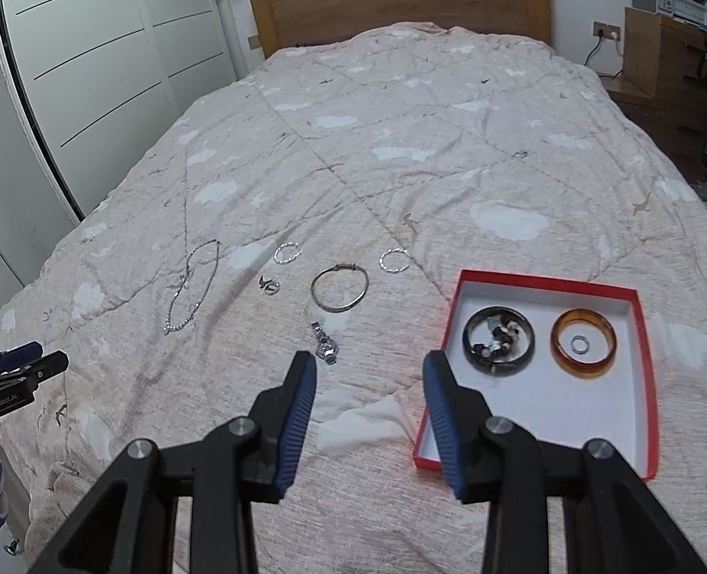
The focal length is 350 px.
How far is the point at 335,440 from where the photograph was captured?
290 mm

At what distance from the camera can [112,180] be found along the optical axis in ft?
3.716

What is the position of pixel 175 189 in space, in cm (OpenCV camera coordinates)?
(-41.5, -22.0, 71.6)

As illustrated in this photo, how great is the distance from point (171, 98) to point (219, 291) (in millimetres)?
1479

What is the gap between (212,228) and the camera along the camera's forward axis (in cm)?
55.4

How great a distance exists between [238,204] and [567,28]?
1.815 m

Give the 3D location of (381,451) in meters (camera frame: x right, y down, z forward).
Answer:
(0.023, 0.142, 0.276)

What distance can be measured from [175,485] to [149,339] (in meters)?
0.420

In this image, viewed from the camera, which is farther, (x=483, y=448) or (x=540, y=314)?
(x=540, y=314)

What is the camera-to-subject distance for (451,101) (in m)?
0.792

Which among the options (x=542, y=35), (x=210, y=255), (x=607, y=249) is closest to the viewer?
(x=607, y=249)

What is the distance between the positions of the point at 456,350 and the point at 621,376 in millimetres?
176

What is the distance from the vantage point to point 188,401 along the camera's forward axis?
347mm

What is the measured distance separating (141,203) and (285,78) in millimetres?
814

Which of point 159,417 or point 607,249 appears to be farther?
point 607,249

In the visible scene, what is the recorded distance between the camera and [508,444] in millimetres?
70

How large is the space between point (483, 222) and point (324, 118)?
0.565 m

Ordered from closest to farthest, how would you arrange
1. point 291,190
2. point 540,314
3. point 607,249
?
1. point 540,314
2. point 607,249
3. point 291,190

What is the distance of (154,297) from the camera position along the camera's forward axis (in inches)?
18.17

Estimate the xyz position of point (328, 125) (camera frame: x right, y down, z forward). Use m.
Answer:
(-0.063, -0.390, 0.785)

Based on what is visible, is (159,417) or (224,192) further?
(224,192)

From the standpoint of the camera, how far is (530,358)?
0.307 m

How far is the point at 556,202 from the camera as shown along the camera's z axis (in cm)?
44.2
